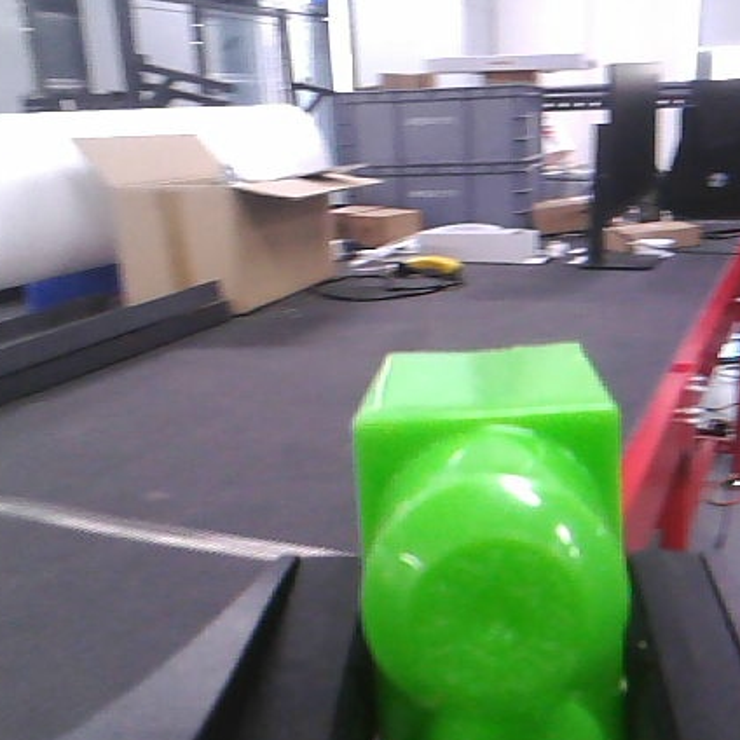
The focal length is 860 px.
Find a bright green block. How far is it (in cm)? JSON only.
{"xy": [494, 594], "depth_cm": 9.0}
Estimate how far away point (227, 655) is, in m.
0.094
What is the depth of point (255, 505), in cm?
89.9
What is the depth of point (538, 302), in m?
1.758
